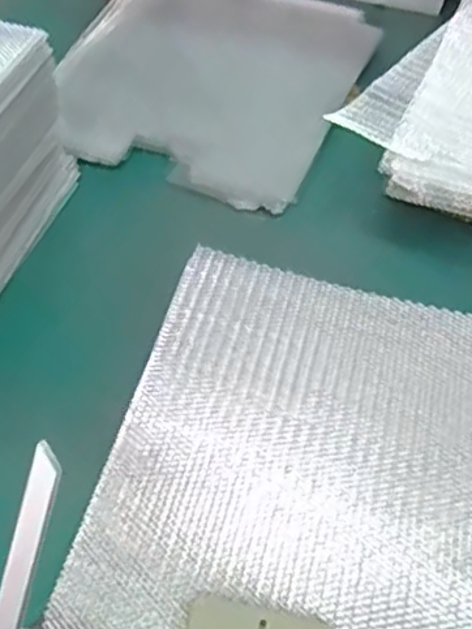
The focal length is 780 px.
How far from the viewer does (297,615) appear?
0.464 m

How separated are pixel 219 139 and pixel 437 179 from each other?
0.223m

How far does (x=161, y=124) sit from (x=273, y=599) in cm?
46.2

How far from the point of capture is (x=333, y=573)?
48.2 centimetres

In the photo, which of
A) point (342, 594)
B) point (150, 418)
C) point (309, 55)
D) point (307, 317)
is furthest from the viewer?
point (309, 55)

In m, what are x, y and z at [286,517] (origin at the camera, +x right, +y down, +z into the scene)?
(0.033, 0.132, 0.506)

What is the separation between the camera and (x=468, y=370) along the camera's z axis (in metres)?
0.600

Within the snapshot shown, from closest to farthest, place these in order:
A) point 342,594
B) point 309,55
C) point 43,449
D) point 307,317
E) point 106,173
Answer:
point 43,449 < point 342,594 < point 307,317 < point 106,173 < point 309,55

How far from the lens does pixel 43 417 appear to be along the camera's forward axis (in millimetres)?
666

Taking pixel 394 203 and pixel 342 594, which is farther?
pixel 394 203

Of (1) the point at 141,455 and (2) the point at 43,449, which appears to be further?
(1) the point at 141,455

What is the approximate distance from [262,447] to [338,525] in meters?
0.074

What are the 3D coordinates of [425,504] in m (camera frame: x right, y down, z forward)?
(0.126, 0.127, 0.521)

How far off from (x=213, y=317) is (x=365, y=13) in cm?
51.4

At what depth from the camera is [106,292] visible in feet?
2.260

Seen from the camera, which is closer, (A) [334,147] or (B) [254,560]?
(B) [254,560]

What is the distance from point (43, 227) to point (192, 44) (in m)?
0.289

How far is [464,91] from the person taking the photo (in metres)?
0.682

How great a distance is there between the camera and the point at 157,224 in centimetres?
71.2

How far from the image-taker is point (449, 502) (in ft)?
1.717

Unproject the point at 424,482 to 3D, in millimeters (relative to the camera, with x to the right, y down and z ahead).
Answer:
(127, 114, 532)

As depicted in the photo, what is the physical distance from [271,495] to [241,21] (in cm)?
56.9

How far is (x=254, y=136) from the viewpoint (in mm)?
758
